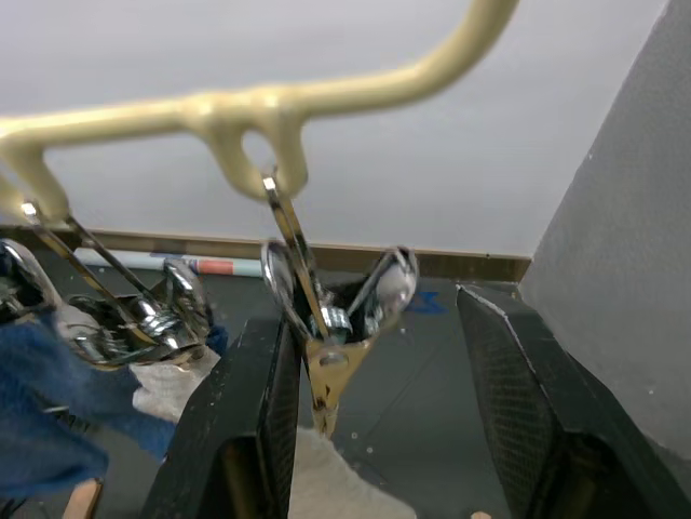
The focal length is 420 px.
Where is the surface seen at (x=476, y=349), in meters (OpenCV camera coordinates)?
(0.028, 0.020, 0.091)

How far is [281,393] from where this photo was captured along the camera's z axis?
0.071 metres

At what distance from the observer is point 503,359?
77 millimetres

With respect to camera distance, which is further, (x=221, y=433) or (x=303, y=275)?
(x=303, y=275)

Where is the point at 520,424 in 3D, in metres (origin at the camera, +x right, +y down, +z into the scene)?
(0.029, 0.028, 0.071)

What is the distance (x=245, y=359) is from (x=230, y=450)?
0.052ft

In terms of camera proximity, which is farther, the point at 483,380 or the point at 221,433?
the point at 483,380

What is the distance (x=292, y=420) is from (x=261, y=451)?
0.016 m

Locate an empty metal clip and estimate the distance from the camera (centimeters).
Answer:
[323, 325], 8.8 centimeters

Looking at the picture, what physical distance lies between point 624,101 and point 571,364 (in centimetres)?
86.2

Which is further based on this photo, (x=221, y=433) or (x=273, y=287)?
(x=273, y=287)

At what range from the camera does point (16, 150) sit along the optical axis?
0.273 ft

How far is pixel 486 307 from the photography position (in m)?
0.086

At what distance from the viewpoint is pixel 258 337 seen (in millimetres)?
77

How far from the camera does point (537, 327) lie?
7.6 cm

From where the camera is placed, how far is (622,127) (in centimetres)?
75.1

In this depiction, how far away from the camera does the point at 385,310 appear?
95mm

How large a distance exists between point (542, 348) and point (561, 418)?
1.3 cm
